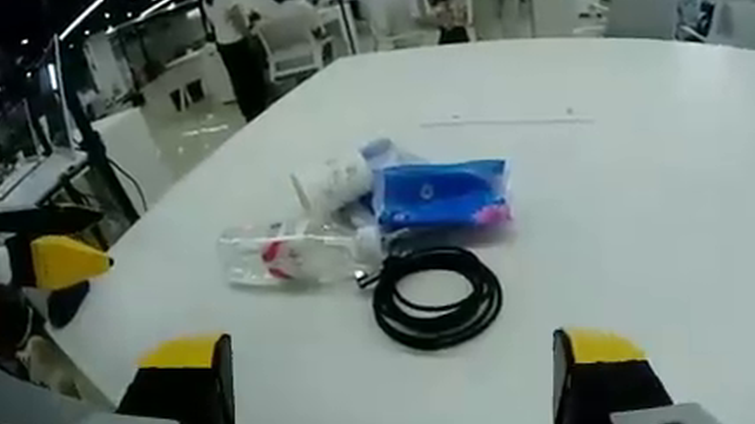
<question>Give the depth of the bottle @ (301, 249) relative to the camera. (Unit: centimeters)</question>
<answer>33.4 cm</answer>
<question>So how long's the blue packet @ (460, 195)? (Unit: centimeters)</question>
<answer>13.4 cm</answer>
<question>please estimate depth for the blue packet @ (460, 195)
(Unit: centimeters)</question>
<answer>37.5 cm</answer>
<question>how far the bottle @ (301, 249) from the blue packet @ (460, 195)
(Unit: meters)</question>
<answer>0.167 m</answer>
